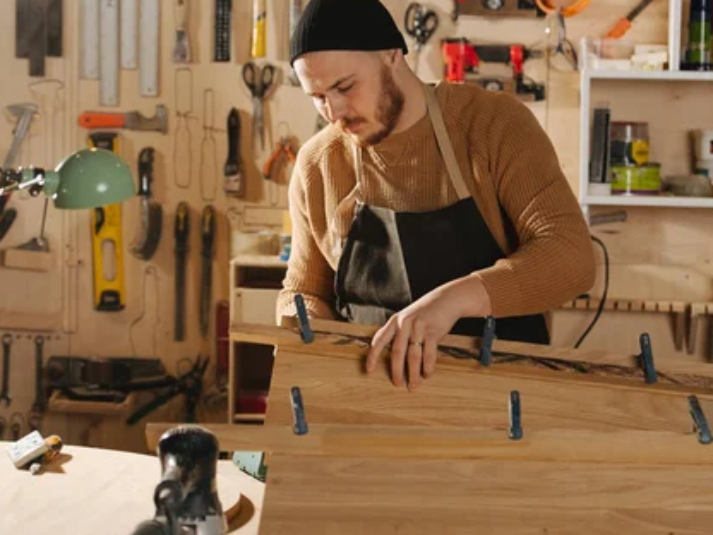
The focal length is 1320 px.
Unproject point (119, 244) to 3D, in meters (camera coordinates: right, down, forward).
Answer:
(-0.92, -0.09, 5.16)

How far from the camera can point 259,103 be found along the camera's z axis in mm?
5022

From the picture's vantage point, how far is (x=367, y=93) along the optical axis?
2.69 meters

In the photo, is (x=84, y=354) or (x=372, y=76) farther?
(x=84, y=354)

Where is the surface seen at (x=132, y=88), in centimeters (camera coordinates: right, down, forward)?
(-86, -69, 510)

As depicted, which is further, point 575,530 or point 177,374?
point 177,374

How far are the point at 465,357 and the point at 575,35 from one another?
9.14ft

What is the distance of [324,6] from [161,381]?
2.79 m

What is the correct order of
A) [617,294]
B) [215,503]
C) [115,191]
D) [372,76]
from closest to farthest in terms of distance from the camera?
[215,503] → [115,191] → [372,76] → [617,294]

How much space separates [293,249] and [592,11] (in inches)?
85.7

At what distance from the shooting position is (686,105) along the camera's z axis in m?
4.66

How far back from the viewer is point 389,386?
2.27m

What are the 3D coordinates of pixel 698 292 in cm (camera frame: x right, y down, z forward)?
(122, 9, 470)

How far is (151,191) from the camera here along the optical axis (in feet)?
16.8

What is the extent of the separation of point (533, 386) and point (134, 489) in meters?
0.74

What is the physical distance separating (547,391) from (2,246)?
346 centimetres

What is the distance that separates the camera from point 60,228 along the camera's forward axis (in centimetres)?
520

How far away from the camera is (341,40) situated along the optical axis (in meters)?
2.60

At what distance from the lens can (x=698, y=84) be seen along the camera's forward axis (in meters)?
4.64

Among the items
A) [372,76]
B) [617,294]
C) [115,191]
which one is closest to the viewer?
[115,191]

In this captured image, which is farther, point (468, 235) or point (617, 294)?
point (617, 294)

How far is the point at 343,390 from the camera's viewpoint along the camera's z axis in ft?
7.45

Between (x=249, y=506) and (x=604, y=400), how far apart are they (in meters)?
0.64
